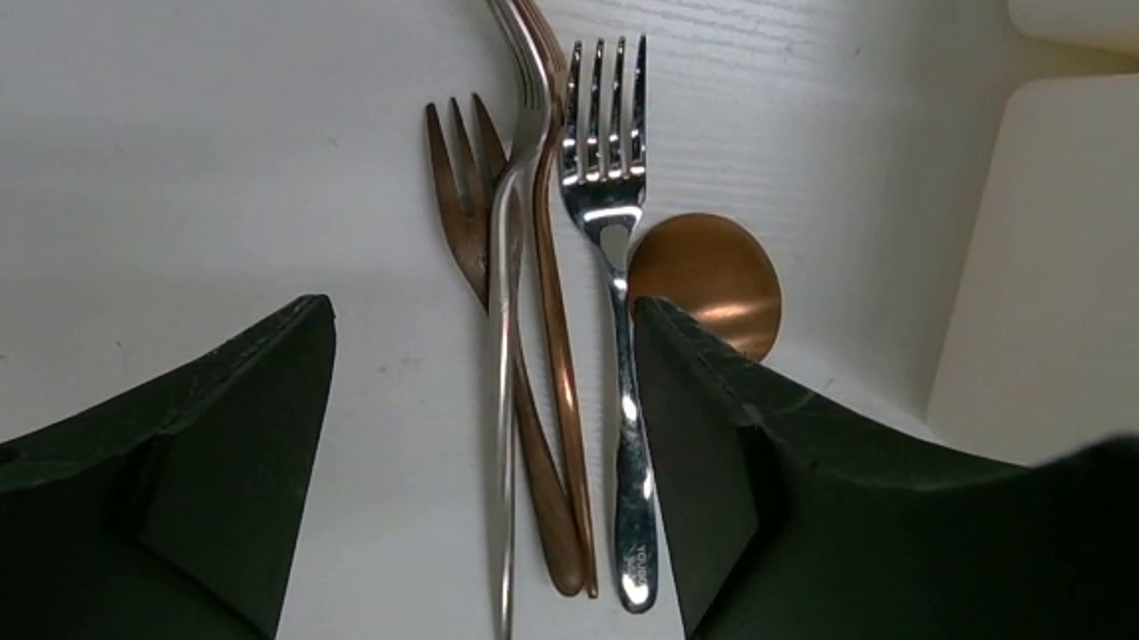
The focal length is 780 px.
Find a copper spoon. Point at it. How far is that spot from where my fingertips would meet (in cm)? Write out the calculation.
Where the fingertips would meet: at (478, 312), depth ≈ 14.9 cm
Copper spoon: at (698, 261), depth ≈ 24.5 cm
Ahead = object depth - fingertip depth = 24.5 - 14.9 = 9.6 cm
Right of the fingertips ≈ 6.6 cm
Down from the fingertips ≈ -0.6 cm
Straight-line distance = √(ahead² + right² + down²) = √(9.6² + 6.6² + (-0.6)²) = 11.7 cm
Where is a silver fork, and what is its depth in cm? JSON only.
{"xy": [603, 171], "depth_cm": 23.8}
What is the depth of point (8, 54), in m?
0.213
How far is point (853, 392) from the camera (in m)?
0.265
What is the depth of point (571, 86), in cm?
23.1
